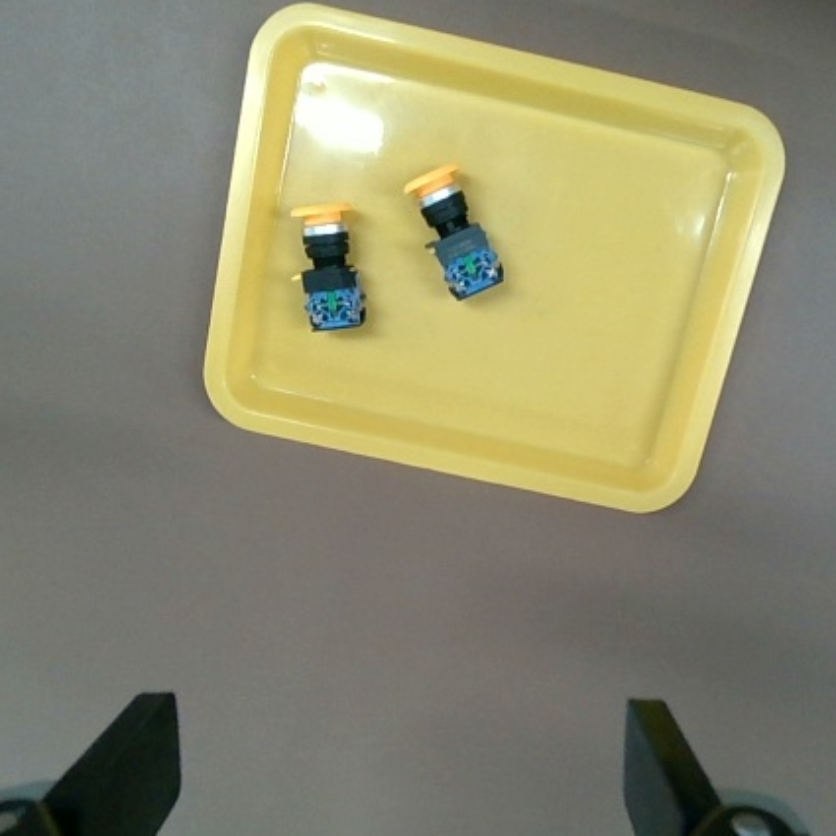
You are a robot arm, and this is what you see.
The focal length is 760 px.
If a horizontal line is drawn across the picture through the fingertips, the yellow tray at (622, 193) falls above it.
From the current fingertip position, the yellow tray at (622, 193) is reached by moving 12 cm right, 18 cm up and 35 cm forward.
